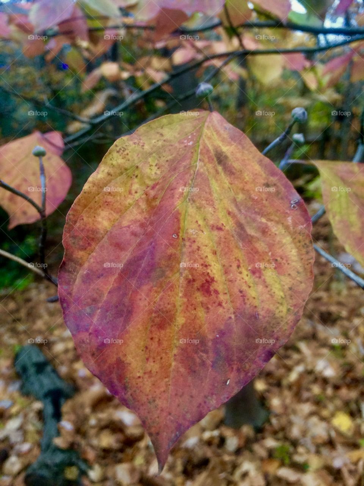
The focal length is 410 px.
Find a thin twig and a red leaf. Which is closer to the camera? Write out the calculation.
Thin twig: pixel (279, 138), depth ~ 16.2 cm
Red leaf: pixel (182, 269), depth ~ 12.3 cm
Comparison: 12.3 < 16.2
Closer: red leaf
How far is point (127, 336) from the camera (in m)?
0.120
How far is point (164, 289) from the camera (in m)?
0.122
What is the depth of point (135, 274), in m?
0.125
